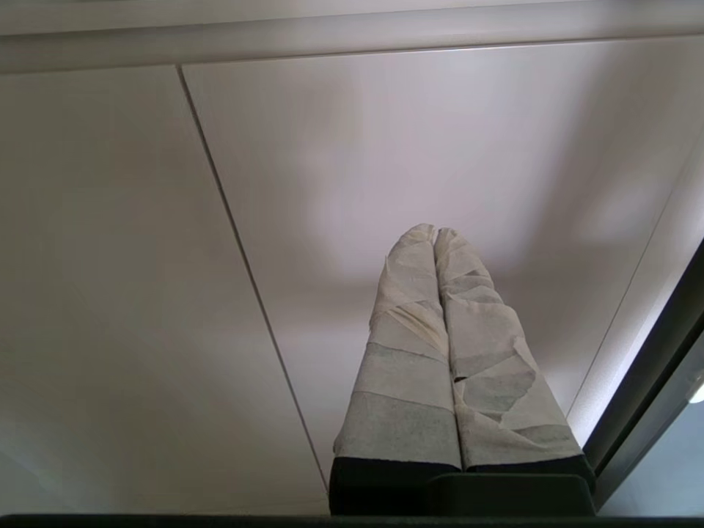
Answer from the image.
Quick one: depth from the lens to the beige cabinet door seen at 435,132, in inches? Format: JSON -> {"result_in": 17}
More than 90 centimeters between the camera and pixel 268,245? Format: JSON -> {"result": false}
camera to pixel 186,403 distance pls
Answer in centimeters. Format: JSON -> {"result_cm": 76}
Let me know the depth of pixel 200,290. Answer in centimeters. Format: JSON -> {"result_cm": 57}
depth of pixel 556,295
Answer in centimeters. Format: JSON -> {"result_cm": 60}
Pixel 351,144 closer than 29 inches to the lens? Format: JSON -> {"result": true}
